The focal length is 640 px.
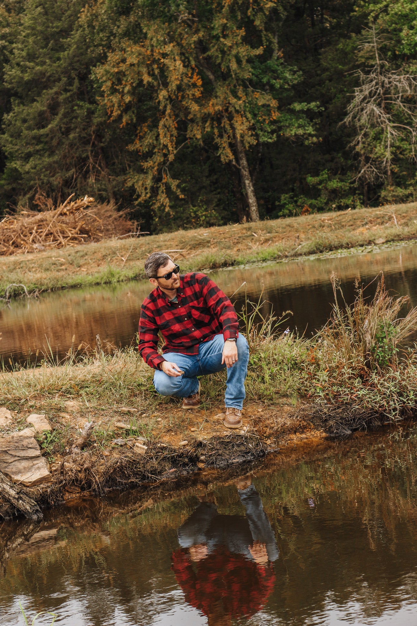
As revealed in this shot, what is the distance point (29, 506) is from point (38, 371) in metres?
1.90

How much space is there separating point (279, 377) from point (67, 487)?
202cm

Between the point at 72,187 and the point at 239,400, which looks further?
the point at 72,187

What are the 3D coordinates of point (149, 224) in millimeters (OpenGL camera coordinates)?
(-2905, 4342, -31516)

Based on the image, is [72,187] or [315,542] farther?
[72,187]

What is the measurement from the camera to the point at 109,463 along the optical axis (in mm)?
4848

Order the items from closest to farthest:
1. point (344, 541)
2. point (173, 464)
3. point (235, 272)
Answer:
point (344, 541) < point (173, 464) < point (235, 272)

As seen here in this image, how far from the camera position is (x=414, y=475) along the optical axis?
4.20 m

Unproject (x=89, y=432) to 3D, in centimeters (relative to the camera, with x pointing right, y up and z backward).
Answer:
(-91, -91, -488)

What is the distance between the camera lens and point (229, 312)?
4.89 metres

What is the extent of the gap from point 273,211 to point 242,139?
5.24 metres

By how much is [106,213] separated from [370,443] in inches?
872

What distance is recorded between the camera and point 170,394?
5.23 m

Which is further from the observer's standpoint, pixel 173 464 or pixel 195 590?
pixel 173 464

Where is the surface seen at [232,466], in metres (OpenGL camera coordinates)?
(0.19, -1.19, -4.93)

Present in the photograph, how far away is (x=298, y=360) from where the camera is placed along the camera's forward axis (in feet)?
19.2

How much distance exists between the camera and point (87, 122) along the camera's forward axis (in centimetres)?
3011

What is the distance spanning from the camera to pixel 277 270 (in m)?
16.5

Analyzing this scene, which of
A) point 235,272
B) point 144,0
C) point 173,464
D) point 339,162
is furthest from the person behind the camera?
point 339,162

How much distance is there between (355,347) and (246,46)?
20.5m

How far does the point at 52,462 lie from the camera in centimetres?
486

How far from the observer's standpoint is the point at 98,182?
29797 mm

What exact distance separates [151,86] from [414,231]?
1462 cm
